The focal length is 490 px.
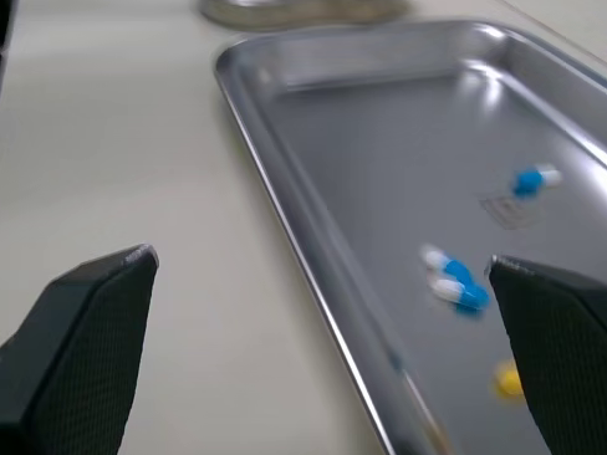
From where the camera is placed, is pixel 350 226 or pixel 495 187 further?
pixel 495 187

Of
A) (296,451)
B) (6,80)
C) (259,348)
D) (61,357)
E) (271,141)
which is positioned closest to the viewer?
(61,357)

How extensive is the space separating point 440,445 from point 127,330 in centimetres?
10.8

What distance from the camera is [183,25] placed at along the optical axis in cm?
35.3

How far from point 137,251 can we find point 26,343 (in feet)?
0.117

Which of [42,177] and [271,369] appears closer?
[271,369]

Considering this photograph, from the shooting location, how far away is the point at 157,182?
224 mm

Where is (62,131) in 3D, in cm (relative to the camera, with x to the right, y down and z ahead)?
(-12.6, -5.0, 24.8)

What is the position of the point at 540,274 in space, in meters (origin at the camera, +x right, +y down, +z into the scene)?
(0.042, 0.008, 0.086)

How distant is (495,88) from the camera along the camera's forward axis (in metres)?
0.320

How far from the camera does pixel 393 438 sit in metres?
0.124

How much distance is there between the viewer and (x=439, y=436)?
149 millimetres

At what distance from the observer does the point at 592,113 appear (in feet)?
0.922

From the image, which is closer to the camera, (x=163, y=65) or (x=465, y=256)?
(x=465, y=256)

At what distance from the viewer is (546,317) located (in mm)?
82

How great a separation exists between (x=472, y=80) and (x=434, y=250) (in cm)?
16.0

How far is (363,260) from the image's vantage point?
8.01 inches

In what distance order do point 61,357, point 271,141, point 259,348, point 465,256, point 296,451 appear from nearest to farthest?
point 61,357
point 296,451
point 259,348
point 465,256
point 271,141

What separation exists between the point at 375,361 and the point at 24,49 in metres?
0.307

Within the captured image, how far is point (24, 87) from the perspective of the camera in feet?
0.903

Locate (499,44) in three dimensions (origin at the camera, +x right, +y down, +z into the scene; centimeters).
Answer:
(12.7, -11.9, 31.6)

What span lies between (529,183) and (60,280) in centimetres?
22.7

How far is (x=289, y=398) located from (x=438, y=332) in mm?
63
